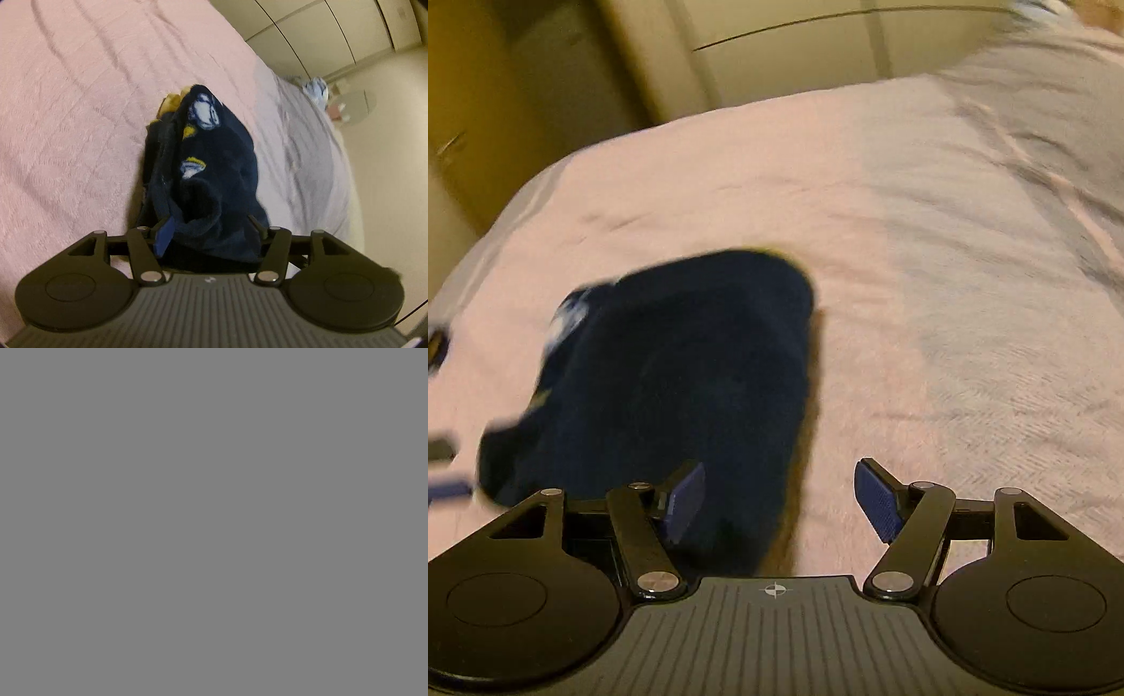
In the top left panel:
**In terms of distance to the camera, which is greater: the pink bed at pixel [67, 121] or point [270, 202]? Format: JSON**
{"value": "point [270, 202]"}

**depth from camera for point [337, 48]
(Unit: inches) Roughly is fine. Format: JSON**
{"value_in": 60}

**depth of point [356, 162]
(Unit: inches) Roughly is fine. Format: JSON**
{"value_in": 52}

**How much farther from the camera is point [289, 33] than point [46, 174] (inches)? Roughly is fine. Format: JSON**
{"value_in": 53}

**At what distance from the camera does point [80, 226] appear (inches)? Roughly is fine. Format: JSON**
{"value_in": 7}

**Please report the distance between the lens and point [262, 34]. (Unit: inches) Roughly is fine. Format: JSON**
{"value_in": 61}

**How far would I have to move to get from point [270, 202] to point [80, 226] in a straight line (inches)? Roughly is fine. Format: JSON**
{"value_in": 19}

